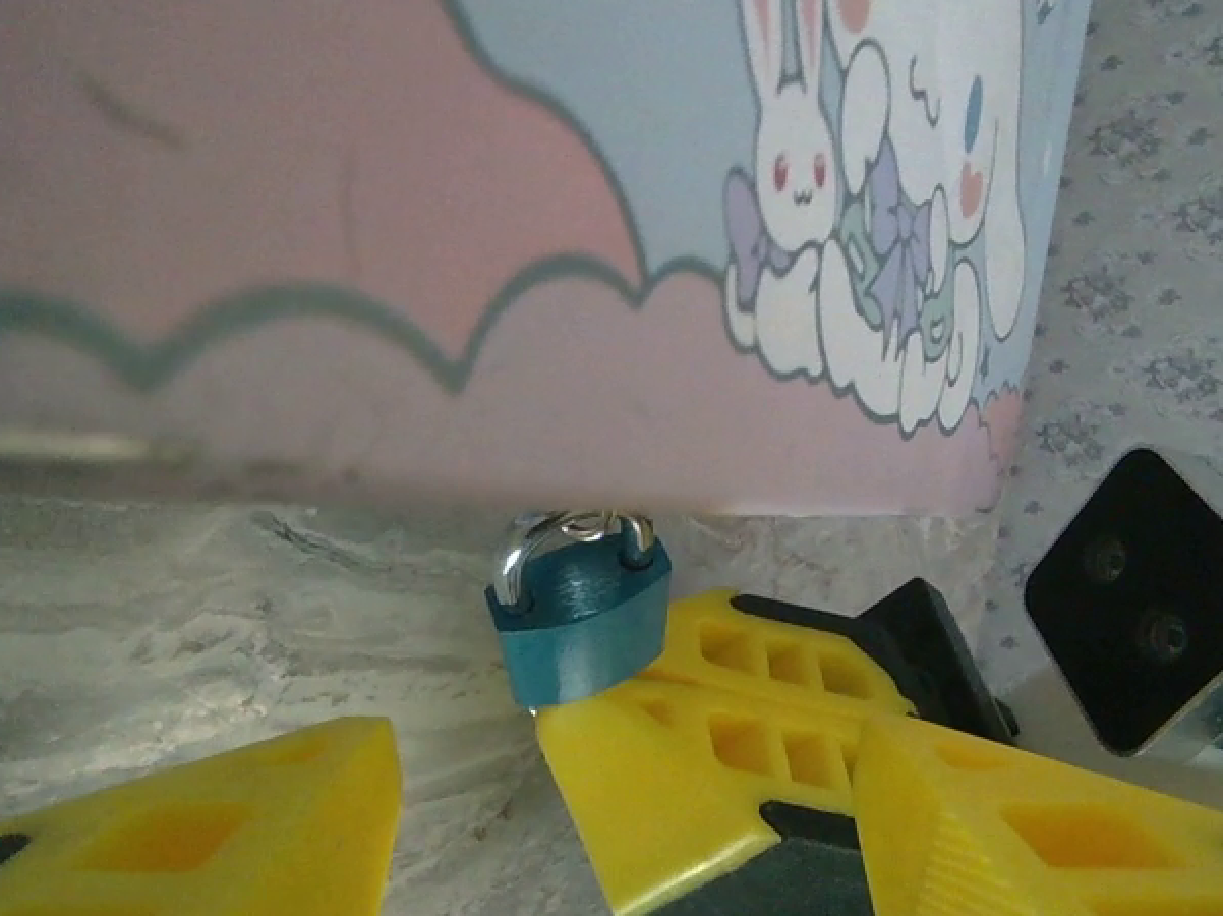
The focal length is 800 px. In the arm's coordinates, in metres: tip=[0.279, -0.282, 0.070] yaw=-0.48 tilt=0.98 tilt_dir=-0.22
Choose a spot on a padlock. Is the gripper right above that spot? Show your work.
Padlock: at (578, 611)
Spot straight below the gripper: (330, 640)
Gap right in the image ~ 0.022 m
Gap up in the image ~ 0.005 m
Image right, in the arm's axes = (cos(yaw), sin(yaw)) = (cos(-0.48), sin(-0.48)) = (0.887, -0.462)
Image up, in the arm's axes = (-sin(yaw), cos(yaw)) = (0.462, 0.887)
Move = gap right * image right + gap up * image up = 0.022 * (0.887, -0.462) + 0.005 * (0.462, 0.887) = (0.022, -0.006) m
Goal = tip + move = (0.279, -0.282) + (0.022, -0.006) = (0.301, -0.288) m
Distance to move = sqrt(0.022**2 + (-0.006)**2) = 0.023 m
Lined up (within 0.02 m)? 0.023 >= 0.02, so no
